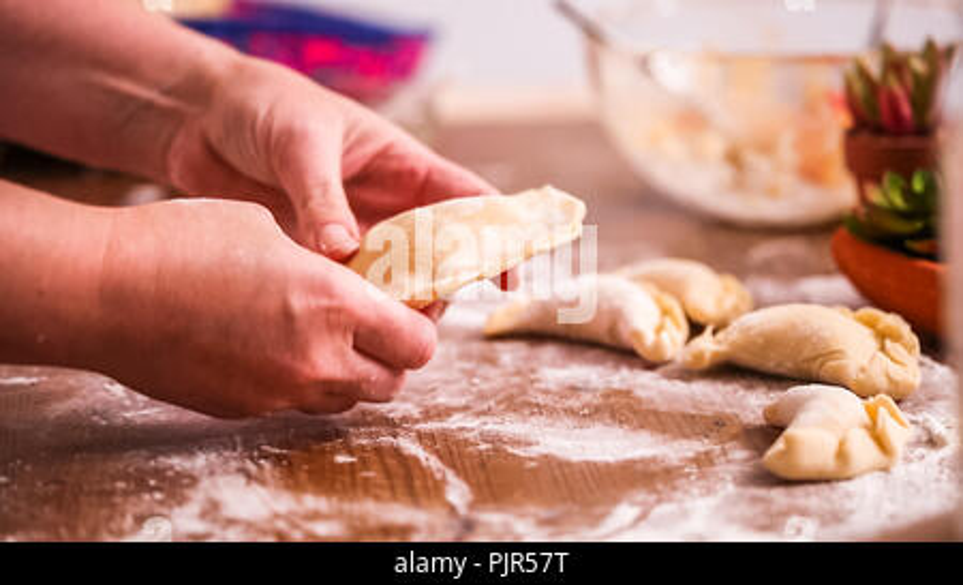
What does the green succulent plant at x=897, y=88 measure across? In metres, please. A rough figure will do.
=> 0.06 m
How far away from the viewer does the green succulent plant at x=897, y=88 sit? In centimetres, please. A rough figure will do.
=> 84 cm
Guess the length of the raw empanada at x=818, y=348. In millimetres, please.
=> 94 mm
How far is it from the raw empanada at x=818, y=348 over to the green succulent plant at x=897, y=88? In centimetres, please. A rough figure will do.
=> 20 cm
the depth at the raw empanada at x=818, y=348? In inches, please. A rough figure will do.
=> 27 in
